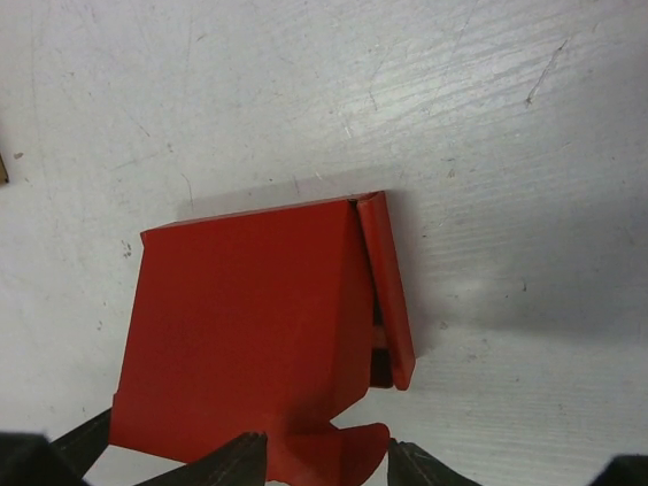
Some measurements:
camera to pixel (424, 395) distance pls
(in centimeters) -> 20.5
camera to pixel (396, 351) distance pls
(in centimeters) -> 17.8
camera to pixel (170, 52) distance pls
(in centimeters) -> 21.6
camera to pixel (288, 132) distance pls
(in centimeters) -> 19.8
camera to pixel (502, 166) distance pls
(in centimeters) -> 16.0
camera to pixel (384, 265) distance pls
(in centimeters) -> 17.1
